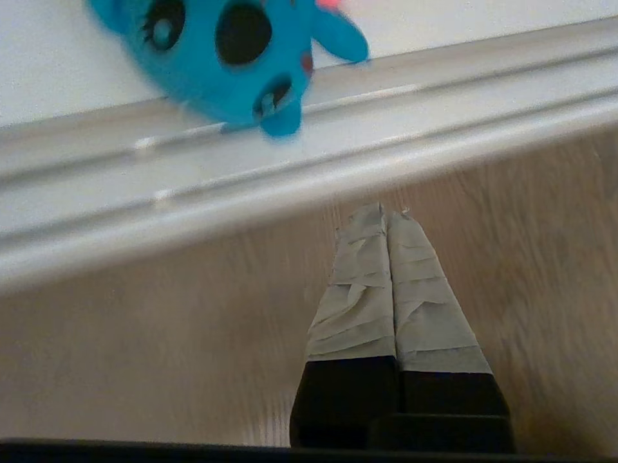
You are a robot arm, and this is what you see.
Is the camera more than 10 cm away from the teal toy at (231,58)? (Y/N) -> Y
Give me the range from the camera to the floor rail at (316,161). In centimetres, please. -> Seen from the camera, the floor rail at (316,161) lies at a depth of 34.3 cm.
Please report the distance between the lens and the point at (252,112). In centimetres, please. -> The distance between the lens and the point at (252,112) is 24.3 cm.
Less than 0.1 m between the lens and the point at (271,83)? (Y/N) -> N
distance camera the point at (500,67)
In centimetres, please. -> In camera coordinates, the point at (500,67) has a depth of 37.2 cm.
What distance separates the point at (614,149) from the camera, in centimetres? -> The range from the camera to the point at (614,149) is 51.6 cm.
